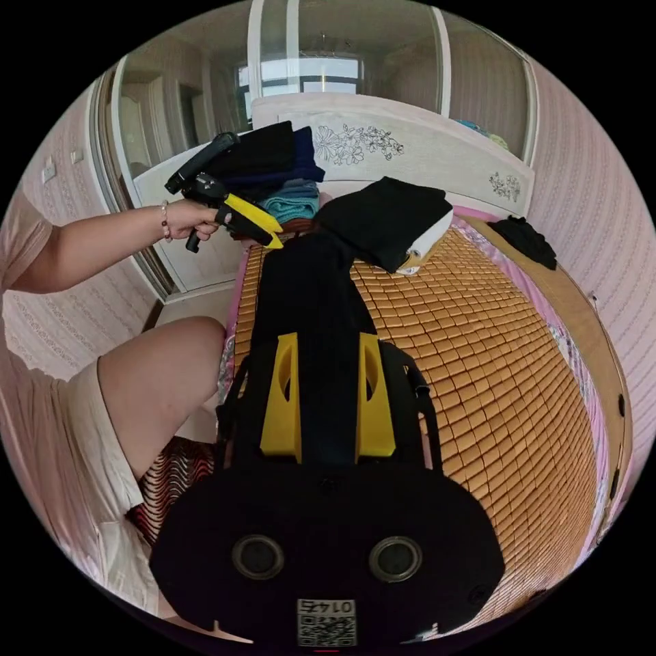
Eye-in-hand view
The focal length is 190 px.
**Question:** Which of these is closer to the viewer: point (494, 315) or point (485, 249)?
**Answer:** point (494, 315)

**Question:** Camera-to-point (474, 322) range? Use millimeters. No need to be exact. Number only.
**Answer:** 404

**Question:** Along the optical axis, what's the offset from point (193, 331) to point (387, 283)? Use millimeters. No need to be exact. Number only.
**Answer:** 122

**Question:** What's the distance from my viewpoint to point (193, 298)? Use millimeters. No need to be exact. Number only.
**Answer:** 1349

